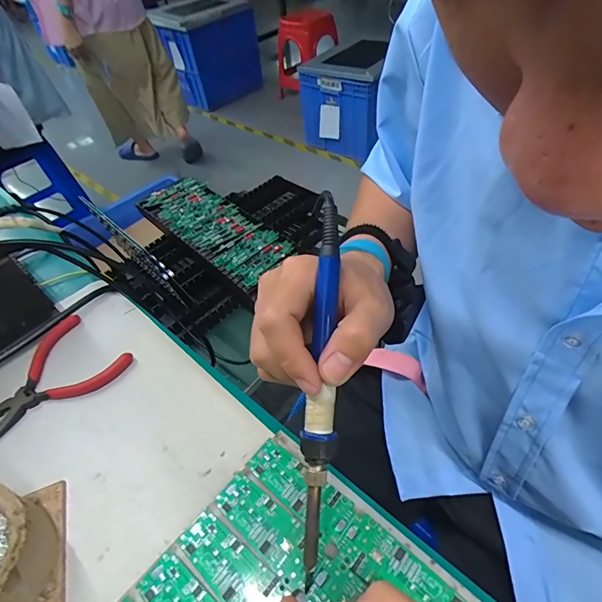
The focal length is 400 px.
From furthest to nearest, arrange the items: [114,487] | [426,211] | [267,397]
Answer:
[267,397], [426,211], [114,487]

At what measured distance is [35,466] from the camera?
28.6 cm

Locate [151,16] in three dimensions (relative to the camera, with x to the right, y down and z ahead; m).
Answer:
(-0.748, -1.426, 1.999)

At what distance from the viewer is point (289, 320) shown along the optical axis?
0.689ft

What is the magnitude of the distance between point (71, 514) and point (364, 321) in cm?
23.4

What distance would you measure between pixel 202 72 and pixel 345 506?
2.758 m

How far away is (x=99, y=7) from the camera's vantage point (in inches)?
72.91

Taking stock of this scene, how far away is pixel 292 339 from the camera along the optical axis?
0.210 m

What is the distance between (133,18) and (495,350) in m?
2.204

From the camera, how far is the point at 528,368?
0.982 ft

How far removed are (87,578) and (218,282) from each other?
541 millimetres

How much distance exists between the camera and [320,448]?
0.702 ft

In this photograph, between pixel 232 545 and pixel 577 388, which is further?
pixel 577 388

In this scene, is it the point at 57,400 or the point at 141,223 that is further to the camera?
the point at 141,223

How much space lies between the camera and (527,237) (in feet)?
0.814

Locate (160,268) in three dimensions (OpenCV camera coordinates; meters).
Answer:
(-0.223, -0.052, 0.634)

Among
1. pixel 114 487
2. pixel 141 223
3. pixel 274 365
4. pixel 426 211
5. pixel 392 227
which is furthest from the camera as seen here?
pixel 141 223

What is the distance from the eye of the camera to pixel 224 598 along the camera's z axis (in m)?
0.219

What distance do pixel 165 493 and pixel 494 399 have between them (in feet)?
0.861

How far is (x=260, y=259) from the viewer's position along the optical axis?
68.2 cm

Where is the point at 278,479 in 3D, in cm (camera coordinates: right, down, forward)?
(-1.4, 11.6, 25.9)

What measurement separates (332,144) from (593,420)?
187.4cm
